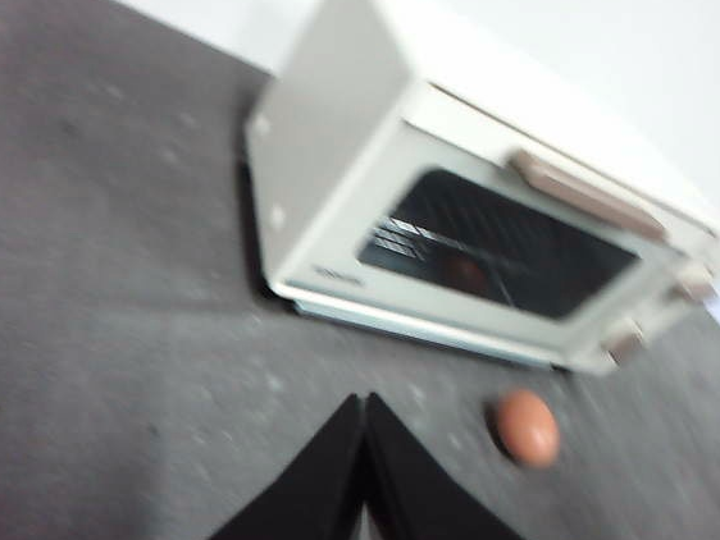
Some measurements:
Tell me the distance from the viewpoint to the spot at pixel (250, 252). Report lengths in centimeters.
Along the camera's viewing axis, the spot at pixel (250, 252) is 45.4 centimeters out.
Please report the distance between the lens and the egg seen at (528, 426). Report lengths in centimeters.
Measured from the camera, the egg seen at (528, 426) is 44.0 centimeters away.
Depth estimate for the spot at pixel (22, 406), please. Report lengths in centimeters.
The z-distance from the camera to the spot at pixel (22, 406) is 27.8 centimeters.
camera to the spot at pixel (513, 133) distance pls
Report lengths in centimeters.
From the lens, the spot at pixel (513, 133) is about 33.5 centimeters away.
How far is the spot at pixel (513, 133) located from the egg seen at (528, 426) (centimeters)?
A string stretched from the spot at pixel (513, 133) to the egg seen at (528, 426) would measure 22.7 centimeters.
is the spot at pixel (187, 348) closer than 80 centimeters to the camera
yes
